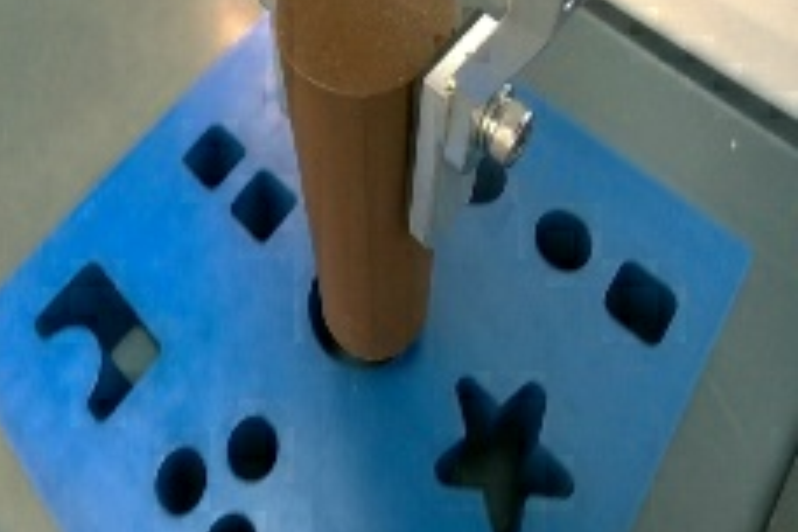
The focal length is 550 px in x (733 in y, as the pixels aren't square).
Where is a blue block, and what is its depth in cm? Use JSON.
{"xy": [589, 365], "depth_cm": 19.7}
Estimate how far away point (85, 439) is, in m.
0.200
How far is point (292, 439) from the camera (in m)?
0.194
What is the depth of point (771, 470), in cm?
22.3
